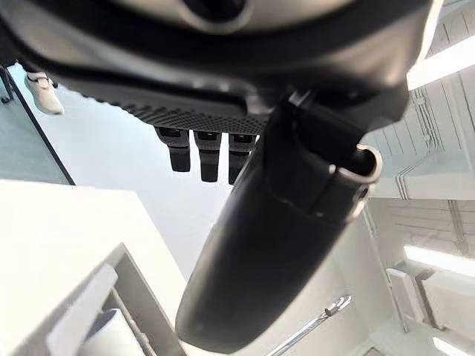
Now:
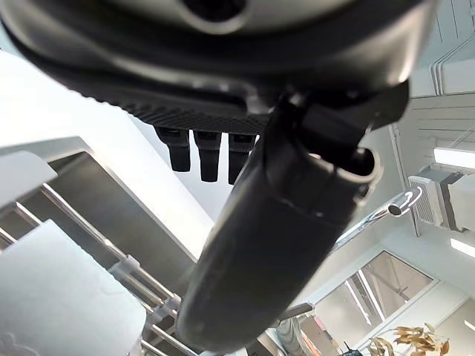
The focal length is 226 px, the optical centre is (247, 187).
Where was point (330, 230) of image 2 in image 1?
on the gripper
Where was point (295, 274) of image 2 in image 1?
on the gripper
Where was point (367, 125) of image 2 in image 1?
on the gripper
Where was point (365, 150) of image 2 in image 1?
on the gripper
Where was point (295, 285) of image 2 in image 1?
on the gripper
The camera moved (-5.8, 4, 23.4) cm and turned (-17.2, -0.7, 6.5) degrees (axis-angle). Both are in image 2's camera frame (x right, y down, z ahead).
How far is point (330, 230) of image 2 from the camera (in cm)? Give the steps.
Match in image 1: it moves with the camera, so can't triangulate
Depth ≈ 5.7 cm
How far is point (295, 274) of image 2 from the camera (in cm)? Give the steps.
Match in image 1: it moves with the camera, so can't triangulate
Depth ≈ 6.4 cm
